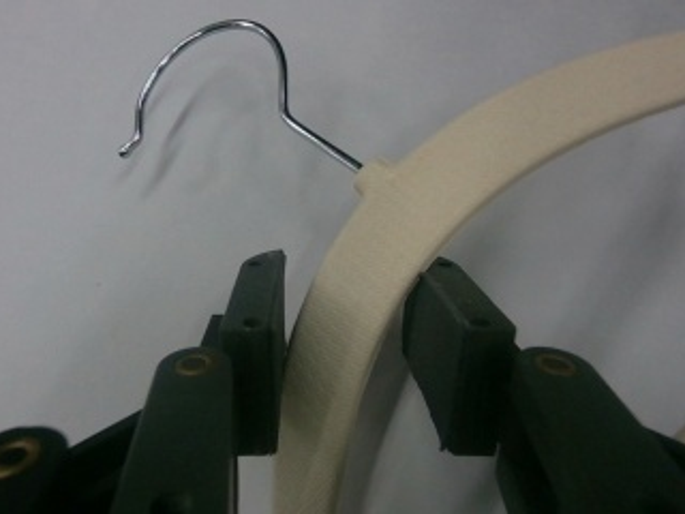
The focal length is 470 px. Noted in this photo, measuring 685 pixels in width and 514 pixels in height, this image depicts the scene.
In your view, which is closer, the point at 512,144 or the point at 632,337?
the point at 512,144

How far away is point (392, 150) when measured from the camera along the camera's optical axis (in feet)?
0.438

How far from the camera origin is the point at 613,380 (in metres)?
0.106

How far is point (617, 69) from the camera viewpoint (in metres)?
0.078

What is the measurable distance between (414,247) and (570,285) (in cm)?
5.6

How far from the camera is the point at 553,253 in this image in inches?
4.64

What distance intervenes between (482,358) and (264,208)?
0.080 meters

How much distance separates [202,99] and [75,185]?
1.92 inches

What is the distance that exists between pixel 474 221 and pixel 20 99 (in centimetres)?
16.1

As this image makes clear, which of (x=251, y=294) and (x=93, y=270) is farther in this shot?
(x=93, y=270)

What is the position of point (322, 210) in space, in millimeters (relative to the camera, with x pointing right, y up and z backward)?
(-6, 13, -129)

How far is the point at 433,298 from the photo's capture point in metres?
0.081

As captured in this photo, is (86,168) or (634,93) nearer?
(634,93)

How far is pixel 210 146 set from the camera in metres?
0.141

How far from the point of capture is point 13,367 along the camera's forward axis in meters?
0.121

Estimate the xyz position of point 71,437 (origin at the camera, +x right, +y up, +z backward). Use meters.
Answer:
(-0.069, -0.046, -0.112)

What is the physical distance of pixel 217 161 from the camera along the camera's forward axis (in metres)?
0.138

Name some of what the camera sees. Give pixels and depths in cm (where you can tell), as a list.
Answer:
- hanger (358, 322)
- hook (283, 82): 14.4 cm
